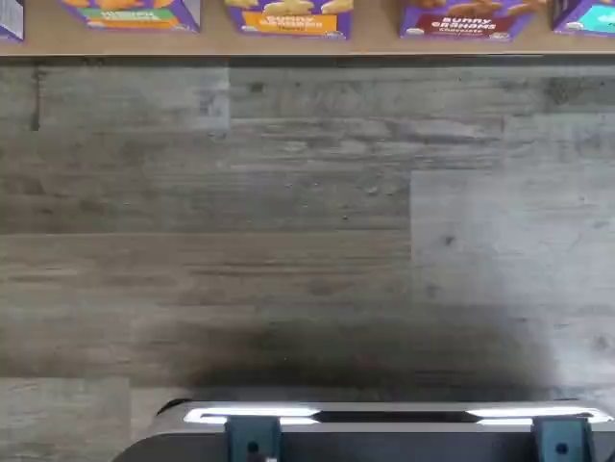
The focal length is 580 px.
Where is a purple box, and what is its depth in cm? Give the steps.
Position in the image: (302, 18)
Edge pixels: (233, 19), (352, 19)
Size in pixels = 352 - 233 = 119 px
Physical size ≈ 13.7 cm
Distance = focal length * physical size / size in pixels = 580 * 13.7 / 119 = 66.8 cm
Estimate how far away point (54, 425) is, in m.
0.804
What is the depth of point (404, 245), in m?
0.790
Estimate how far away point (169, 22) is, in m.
0.689
